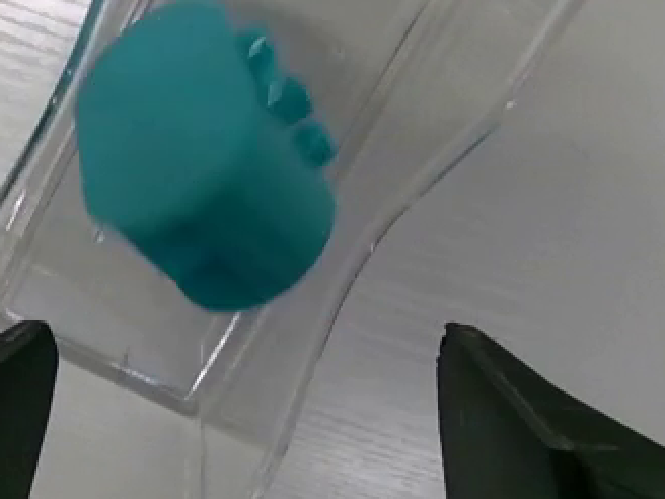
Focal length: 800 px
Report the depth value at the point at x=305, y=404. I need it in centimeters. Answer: 24.2
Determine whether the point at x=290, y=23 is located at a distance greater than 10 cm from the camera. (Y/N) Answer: Y
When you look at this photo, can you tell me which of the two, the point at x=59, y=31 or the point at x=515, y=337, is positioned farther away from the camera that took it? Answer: point at x=515, y=337
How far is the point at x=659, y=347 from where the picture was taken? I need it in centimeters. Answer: 25.2
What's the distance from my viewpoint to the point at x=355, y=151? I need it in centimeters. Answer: 22.0
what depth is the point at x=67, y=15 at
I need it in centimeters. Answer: 19.8
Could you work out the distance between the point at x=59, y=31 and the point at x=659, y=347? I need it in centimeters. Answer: 19.7
